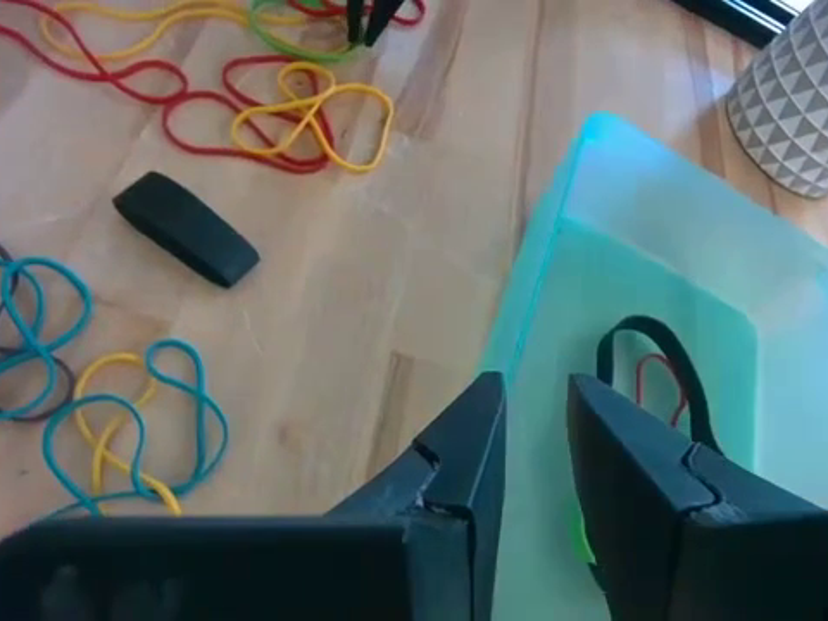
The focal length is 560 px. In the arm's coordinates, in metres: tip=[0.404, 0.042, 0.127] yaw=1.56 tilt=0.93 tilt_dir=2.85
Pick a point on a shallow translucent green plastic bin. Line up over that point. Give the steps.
Shallow translucent green plastic bin: at (646, 244)
Where the gripper would land: (398, 515)
Gap right in the image ≈ 0.138 m
Gap up in the image ≈ 0.167 m
Image right, in the arm's axes = (cos(yaw), sin(yaw)) = (cos(1.56), sin(1.56)) = (0.011, 1.000)
Image up, in the arm's axes = (-sin(yaw), cos(yaw)) = (-1.000, 0.011)
Move = gap right * image right + gap up * image up = 0.138 * (0.011, 1.000) + 0.167 * (-1.000, 0.011) = (-0.165, 0.140) m
Target = tip + move = (0.404, 0.042) + (-0.165, 0.140) = (0.239, 0.182) m
Length of the move = sqrt((-0.165)^2 + 0.140^2) = 0.216 m
Lined up to begin with (within 0.02 m)? 0.216 >= 0.02, so no
